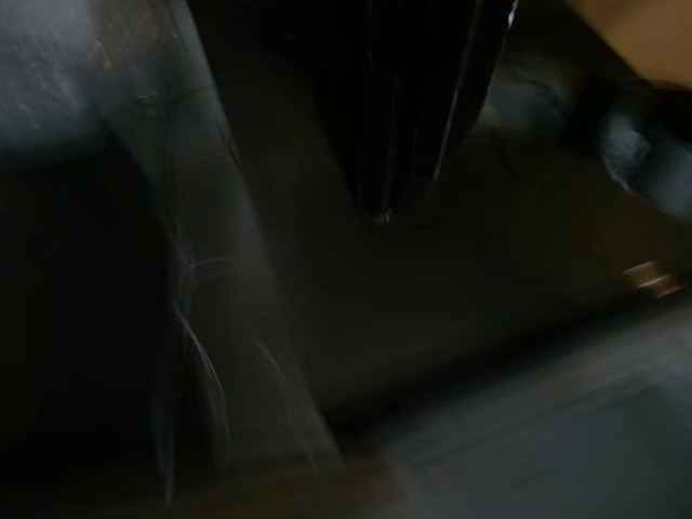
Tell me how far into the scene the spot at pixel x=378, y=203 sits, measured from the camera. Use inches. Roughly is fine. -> It's about 4 in away.
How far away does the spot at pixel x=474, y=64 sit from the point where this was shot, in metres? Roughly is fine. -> The depth is 0.06 m.
